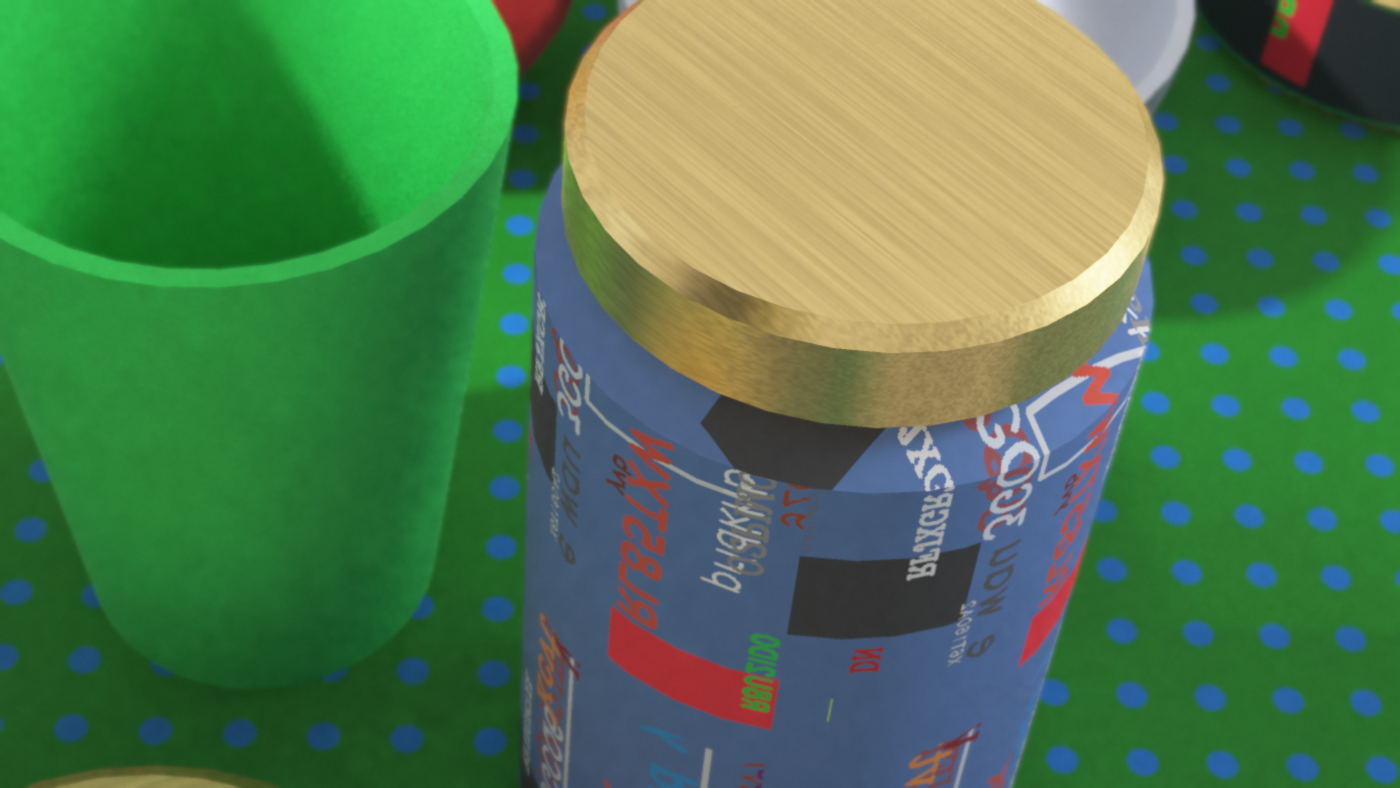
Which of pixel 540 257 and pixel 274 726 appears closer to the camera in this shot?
pixel 540 257

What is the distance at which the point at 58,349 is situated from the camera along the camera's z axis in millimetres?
296

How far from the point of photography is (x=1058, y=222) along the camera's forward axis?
0.245 metres

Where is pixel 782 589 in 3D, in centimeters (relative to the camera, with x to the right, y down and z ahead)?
(0.9, 2.1, 25.8)

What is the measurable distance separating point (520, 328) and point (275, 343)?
0.123m

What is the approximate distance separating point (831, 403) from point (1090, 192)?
36mm

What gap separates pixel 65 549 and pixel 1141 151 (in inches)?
7.65

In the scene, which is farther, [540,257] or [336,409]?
[336,409]

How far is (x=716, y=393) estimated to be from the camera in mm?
246

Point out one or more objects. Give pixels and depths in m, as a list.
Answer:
- cup [258,386]: 0.296 m

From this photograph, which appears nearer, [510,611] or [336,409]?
[336,409]

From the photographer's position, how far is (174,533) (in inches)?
12.74

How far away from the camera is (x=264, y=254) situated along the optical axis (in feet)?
1.201

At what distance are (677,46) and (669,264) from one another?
0.033 meters

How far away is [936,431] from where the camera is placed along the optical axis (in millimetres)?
246

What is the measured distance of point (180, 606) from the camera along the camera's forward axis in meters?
0.340

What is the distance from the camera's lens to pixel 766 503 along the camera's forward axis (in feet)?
0.813

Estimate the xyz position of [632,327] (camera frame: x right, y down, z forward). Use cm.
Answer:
(-0.7, -0.7, 24.6)
